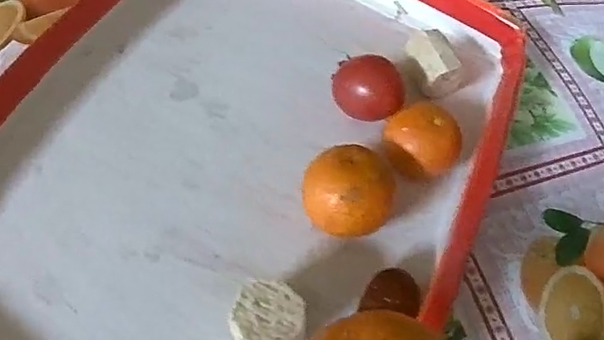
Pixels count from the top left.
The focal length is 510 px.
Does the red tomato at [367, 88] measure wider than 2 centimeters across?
yes
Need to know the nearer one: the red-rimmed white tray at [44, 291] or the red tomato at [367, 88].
the red-rimmed white tray
